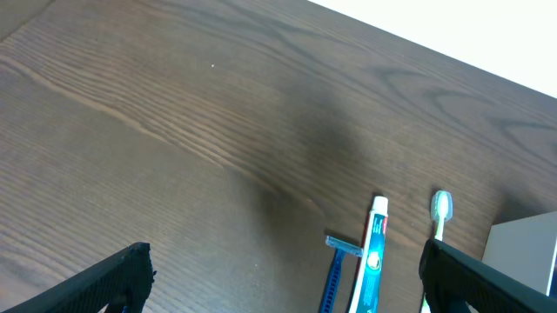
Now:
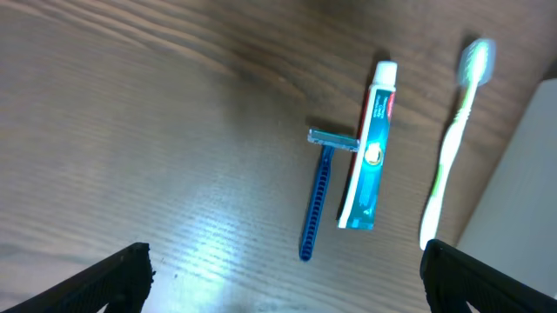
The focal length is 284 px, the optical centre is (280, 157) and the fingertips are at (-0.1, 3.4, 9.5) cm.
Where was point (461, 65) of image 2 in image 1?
[432, 206]
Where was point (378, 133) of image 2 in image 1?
[376, 244]
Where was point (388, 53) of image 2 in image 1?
[382, 192]
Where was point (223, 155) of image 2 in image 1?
[261, 248]
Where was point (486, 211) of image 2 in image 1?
out of view
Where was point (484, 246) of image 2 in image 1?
out of view
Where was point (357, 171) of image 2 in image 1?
[361, 273]
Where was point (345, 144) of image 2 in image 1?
[352, 250]
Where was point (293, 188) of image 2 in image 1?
[311, 283]
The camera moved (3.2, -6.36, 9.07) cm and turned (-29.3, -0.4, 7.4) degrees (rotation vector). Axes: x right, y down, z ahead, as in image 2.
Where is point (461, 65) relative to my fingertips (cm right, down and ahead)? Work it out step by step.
Same point in image 1: (432, 206)
Lens distortion: small, but there's too little parallax to triangulate reliably
Estimated depth ≈ 24.5 cm
Right of the camera ≈ 15.8 cm
Down from the camera ≈ -8.0 cm
From the fingertips = (right, down, depth) - fingertips = (15.8, -8.0, 24.5) - (-0.1, 3.4, 9.5) = (15.9, -11.4, 15.0) cm
Would the fingertips close on that exact spot? no
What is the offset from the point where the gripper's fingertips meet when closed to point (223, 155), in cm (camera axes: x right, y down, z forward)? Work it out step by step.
Same point in image 1: (261, 248)
Lens distortion: small
Without the rotation = (261, 248) rotated by (29.3, 0.4, -7.4) degrees = (266, 101)
Disparity in y = 101 - 155 = -54 px
Pixels from centre = 101 - 157 = -56 px
Depth = (focal length × move down - pixels from centre × move ahead) / disparity = (284 × (-6.36) - (-56) × 9.07) / (-54) = (-1806.24 - (-507.92)) / (-54) = -1298.32 / (-54) = 24.0 cm
Right of the camera = (x - centre x) × depth / focal length = (223 - 280) × 24.0 / 284 = -4.8 cm
Down from the camera = (y - centre y) × depth / focal length = (155 - 157) × 24.0 / 284 = -0.2 cm
From the fingertips = (right, down, depth) - fingertips = (-4.8, -0.2, 24.0) - (-0.1, 3.4, 9.5) = (-4.7, -3.6, 14.5) cm
Would the fingertips close on that exact spot? no
